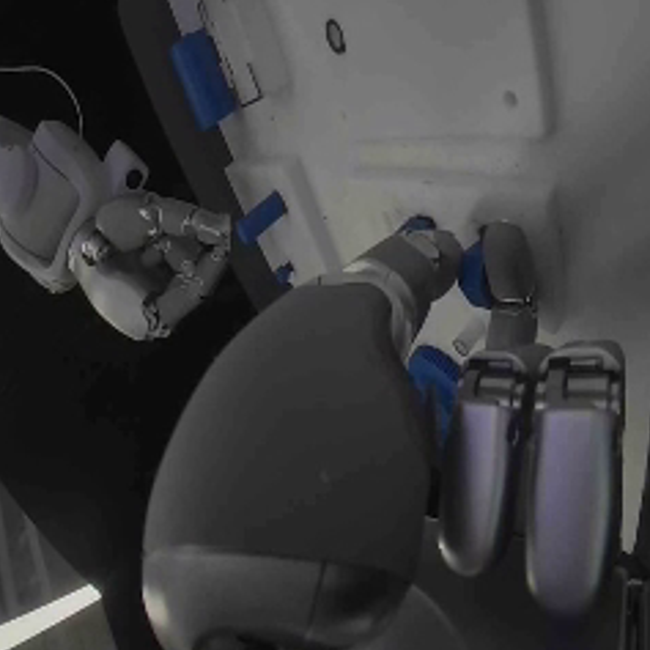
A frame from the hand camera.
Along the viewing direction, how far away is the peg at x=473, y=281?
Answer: 4.8 in.
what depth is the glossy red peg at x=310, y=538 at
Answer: I'd need a view that shows the glossy red peg, and this one doesn't.
